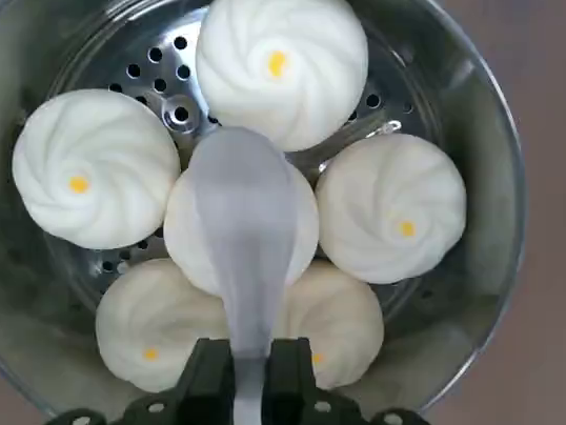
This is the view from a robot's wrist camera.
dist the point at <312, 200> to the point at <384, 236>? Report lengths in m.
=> They're about 0.039 metres apart.
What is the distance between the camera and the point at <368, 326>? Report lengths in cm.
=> About 21.9 centimetres.
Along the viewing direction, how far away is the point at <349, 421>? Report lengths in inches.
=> 3.9 inches.
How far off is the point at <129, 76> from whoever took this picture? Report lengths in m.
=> Approximately 0.214 metres.
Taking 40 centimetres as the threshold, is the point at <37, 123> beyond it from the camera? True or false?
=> False.
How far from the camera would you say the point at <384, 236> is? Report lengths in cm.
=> Estimated at 19.2 centimetres.
